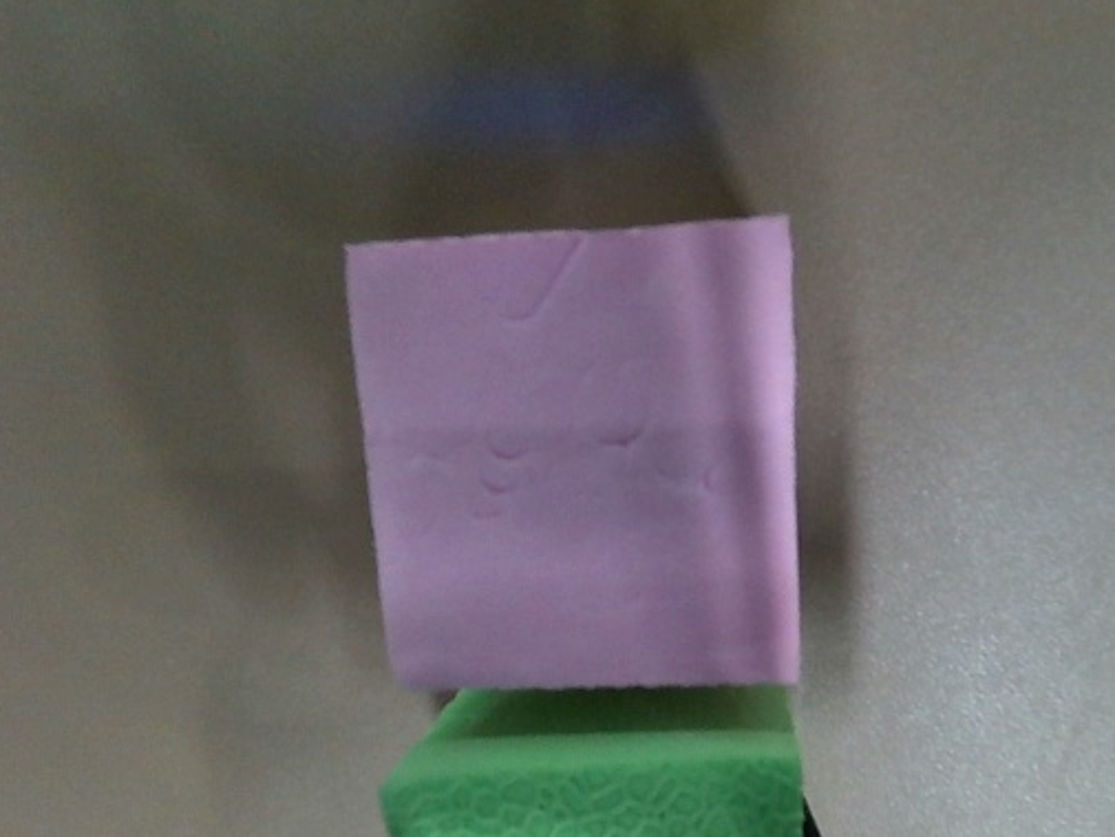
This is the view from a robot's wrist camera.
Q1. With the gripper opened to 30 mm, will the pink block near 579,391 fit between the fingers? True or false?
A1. false

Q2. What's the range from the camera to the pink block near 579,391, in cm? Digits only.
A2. 11.2

